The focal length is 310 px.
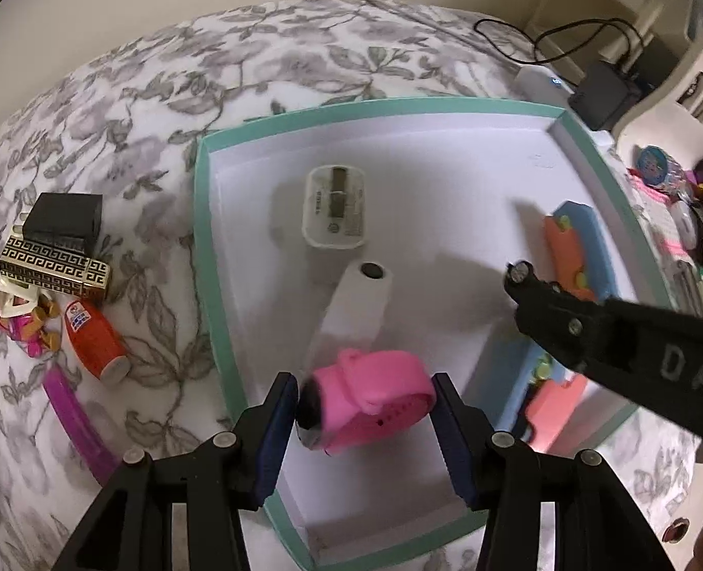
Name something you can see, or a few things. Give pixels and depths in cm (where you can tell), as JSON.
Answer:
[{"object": "red bottle", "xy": [96, 343], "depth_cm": 12.1}, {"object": "black cube", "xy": [65, 216]}, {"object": "pink watch", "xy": [367, 398], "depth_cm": 8.5}, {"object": "teal-rimmed white tray", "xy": [205, 216], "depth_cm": 14.5}, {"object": "pink strip", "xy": [79, 429]}, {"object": "gold patterned box", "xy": [50, 266]}]

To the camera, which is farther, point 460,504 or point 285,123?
point 285,123

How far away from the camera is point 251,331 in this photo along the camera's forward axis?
14.7cm

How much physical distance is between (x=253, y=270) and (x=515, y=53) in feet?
1.355

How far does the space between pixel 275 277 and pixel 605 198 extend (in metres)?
0.261

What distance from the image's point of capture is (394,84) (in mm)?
217

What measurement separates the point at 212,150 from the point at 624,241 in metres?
0.305

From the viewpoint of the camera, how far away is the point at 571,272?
0.152 meters

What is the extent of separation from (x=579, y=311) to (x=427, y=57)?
0.276 m

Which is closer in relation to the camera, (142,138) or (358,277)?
(358,277)

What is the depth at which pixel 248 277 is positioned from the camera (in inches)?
6.13

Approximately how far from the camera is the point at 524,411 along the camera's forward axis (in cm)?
12.5

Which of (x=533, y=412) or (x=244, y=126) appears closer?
(x=533, y=412)

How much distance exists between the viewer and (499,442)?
0.069 meters

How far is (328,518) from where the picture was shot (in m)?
0.120

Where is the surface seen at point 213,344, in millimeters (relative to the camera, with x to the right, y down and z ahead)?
(-56, 23, 117)

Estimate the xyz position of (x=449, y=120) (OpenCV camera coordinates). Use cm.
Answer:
(6.9, -11.9, 19.5)

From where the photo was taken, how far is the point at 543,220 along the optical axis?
178 millimetres
